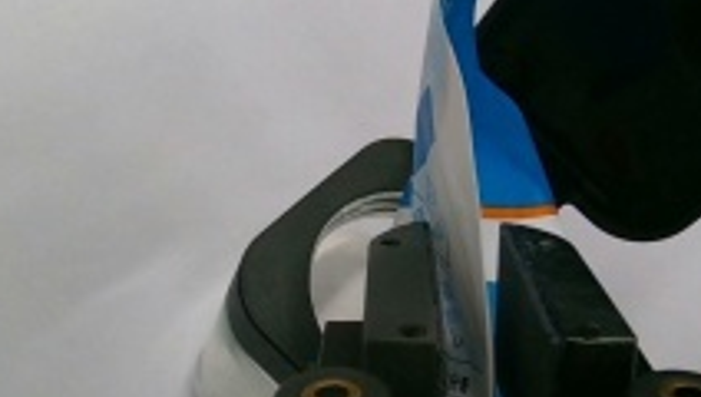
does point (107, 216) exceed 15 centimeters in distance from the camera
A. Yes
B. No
A.

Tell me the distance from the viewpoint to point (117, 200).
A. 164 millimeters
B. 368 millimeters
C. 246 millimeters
C.

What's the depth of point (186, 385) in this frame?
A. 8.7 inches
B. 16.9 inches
A.

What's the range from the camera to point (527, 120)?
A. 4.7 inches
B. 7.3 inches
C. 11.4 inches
B.

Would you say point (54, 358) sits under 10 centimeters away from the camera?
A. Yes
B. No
B.

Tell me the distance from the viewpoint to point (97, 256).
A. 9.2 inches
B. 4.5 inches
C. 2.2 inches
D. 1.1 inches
A.

